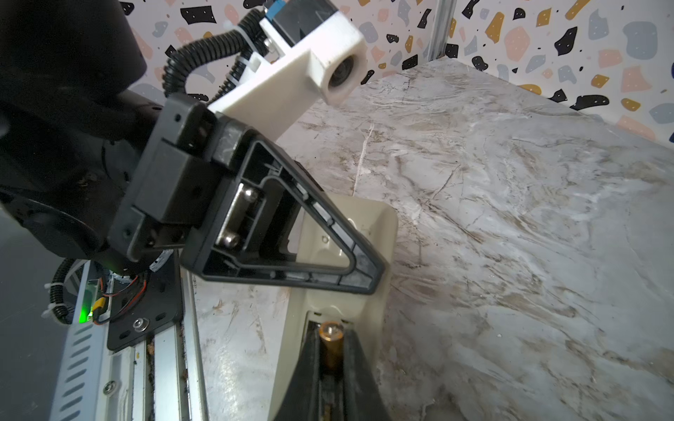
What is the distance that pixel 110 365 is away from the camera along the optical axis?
237 millimetres

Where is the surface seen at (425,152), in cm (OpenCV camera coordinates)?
(16.1, -8.8, 40.6)

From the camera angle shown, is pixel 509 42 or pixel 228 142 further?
pixel 509 42

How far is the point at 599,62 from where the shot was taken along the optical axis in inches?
17.01

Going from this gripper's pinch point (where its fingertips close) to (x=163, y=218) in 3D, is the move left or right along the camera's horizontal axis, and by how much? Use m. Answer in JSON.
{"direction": "left", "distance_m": 0.062}

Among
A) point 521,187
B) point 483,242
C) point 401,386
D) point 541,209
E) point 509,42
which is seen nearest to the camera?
point 401,386

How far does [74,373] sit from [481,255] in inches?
17.60

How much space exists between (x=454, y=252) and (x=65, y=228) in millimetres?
377

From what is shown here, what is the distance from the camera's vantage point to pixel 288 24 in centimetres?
12.4

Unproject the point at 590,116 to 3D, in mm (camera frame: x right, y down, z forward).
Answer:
(488, -161, 445)

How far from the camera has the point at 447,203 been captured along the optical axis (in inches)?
13.10

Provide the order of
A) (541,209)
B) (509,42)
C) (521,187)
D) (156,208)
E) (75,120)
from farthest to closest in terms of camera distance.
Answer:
(509,42) > (521,187) > (541,209) > (75,120) > (156,208)

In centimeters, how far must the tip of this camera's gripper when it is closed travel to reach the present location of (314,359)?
1.9

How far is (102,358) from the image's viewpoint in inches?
9.50

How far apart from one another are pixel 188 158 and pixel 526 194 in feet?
1.34

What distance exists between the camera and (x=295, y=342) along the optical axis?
0.386 feet

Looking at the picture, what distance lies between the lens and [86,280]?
0.992 ft

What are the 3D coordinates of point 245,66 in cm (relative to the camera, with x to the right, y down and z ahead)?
(-5.1, -7.8, 14.0)

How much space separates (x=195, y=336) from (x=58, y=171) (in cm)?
18.0

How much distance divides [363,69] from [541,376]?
0.28 metres

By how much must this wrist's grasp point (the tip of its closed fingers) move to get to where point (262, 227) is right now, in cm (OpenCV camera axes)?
(-3.3, -4.1, 2.2)

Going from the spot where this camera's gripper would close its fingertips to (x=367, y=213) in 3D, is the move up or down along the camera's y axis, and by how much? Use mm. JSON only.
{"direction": "up", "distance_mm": 48}

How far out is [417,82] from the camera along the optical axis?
570mm

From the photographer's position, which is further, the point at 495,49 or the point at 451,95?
the point at 495,49

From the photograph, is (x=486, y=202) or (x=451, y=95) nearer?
(x=486, y=202)

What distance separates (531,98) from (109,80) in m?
0.66

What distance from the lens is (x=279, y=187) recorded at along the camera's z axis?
0.377 feet
